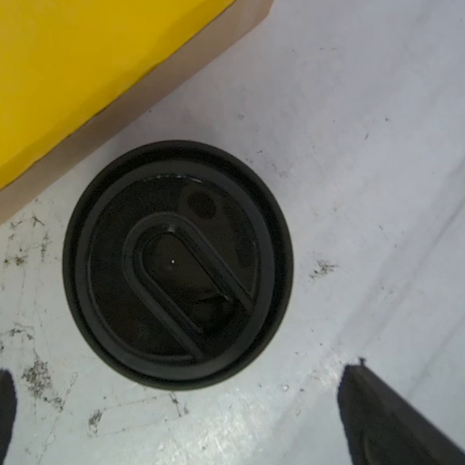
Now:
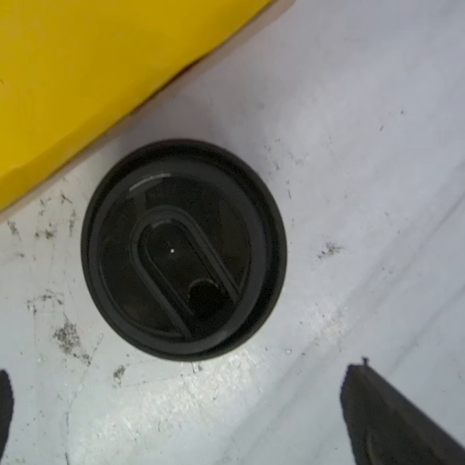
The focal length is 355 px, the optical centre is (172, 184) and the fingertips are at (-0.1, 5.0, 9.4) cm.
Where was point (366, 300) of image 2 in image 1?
[367, 324]
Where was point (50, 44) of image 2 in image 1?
[16, 52]
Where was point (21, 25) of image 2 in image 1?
out of view
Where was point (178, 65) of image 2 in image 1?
[147, 65]
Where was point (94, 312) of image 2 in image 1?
[74, 343]
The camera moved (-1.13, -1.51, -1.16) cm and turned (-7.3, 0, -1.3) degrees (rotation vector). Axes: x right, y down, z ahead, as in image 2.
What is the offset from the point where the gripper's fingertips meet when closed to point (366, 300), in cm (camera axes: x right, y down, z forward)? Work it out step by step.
In image 1: (367, 324)
Lens distortion: small
With the camera's turn undone = (367, 324) rotated by (7.3, 0, 1.3) degrees = (356, 278)
Shift in y = 278 − 300 = -22 px
Pixels from centre = 278 − 184 = 94 px
Depth = (focal length × move down − pixels from centre × move ahead) / shift = (355 × (-1.51) − 94 × (-1.16)) / (-22) = (-536.05 − (-109.04)) / (-22) = -427.01 / (-22) = 19.4 cm
Right of the camera ≈ 10.6 cm
Down from the camera ≈ 6.0 cm
From the fingertips = (right, down, depth) − fingertips = (10.6, 6.0, 19.4) − (-0.1, 5.0, 9.4) = (10.7, 1.0, 10.0) cm
If I closed now, would that point be between the fingertips? no
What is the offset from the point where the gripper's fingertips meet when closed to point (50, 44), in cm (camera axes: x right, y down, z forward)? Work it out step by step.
In image 1: (16, 52)
Lens distortion: small
With the camera's turn undone = (16, 52) rotated by (7.3, 0, 1.3) degrees = (10, -6)
Shift in y = -6 − 44 = -50 px
Pixels from centre = -6 − 184 = -190 px
Depth = (focal length × move down − pixels from centre × move ahead) / shift = (355 × (-1.51) − (-190) × (-1.16)) / (-50) = (-536.05 − 220.4) / (-50) = -756.45 / (-50) = 15.1 cm
Right of the camera ≈ -5.2 cm
Down from the camera ≈ -5.6 cm
From the fingertips = (right, down, depth) − fingertips = (-5.2, -5.6, 15.1) − (-0.1, 5.0, 9.4) = (-5.1, -10.6, 5.7) cm
If I closed now, would that point be between the fingertips? no
